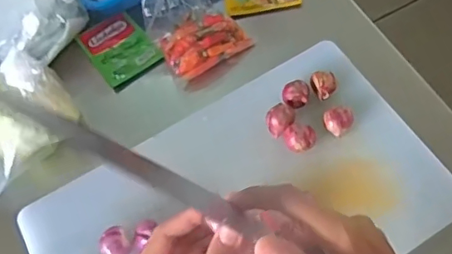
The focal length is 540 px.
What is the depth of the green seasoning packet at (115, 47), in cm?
60.2
